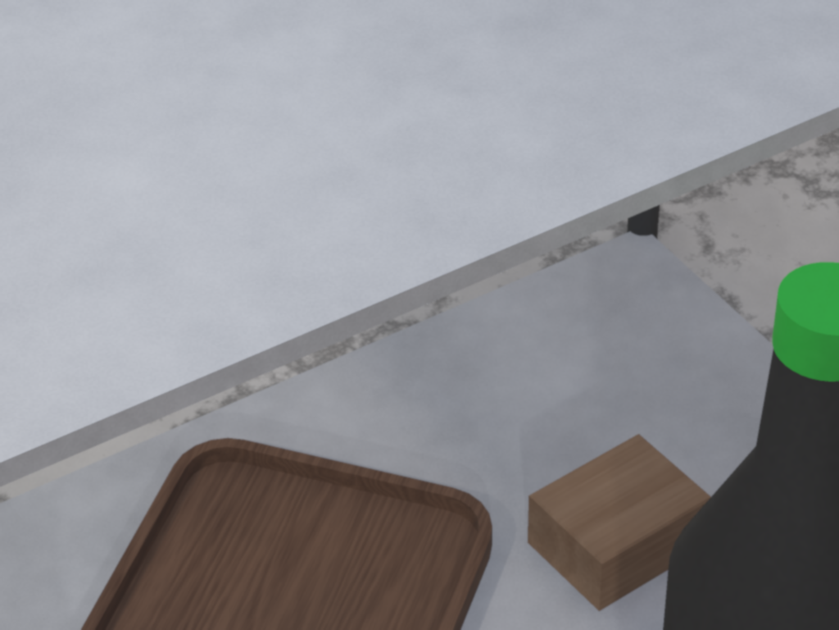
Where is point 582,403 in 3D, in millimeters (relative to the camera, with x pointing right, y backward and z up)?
(72, -1009, -39)

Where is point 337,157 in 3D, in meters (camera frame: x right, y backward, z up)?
(-0.023, -0.644, 0.045)

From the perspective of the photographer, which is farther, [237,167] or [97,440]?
[237,167]

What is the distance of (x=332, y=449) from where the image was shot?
990 millimetres

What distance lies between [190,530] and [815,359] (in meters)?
0.40

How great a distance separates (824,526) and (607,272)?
1.406 ft

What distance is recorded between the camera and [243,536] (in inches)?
37.37

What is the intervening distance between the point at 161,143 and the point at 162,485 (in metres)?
0.33

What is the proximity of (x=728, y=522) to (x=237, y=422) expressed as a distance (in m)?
0.38

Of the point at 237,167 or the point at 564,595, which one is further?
the point at 564,595

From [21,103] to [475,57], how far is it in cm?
13.4

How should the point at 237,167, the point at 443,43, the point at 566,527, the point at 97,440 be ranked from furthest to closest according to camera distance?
1. the point at 566,527
2. the point at 443,43
3. the point at 237,167
4. the point at 97,440

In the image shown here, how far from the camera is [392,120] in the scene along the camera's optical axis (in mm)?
657

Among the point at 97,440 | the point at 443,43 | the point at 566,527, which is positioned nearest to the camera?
the point at 97,440

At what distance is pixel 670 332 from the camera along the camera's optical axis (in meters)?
1.04

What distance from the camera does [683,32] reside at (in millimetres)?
687

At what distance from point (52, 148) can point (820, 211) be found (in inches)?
21.92

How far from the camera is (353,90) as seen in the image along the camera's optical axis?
0.67 meters

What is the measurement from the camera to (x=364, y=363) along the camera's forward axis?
3.379ft

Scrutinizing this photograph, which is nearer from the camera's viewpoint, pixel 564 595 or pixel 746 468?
pixel 746 468

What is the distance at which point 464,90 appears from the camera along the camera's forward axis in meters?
0.67

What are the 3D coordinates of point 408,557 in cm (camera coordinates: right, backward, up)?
(-0.5, -93.9, -10.0)

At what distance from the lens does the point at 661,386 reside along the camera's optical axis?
3.334ft
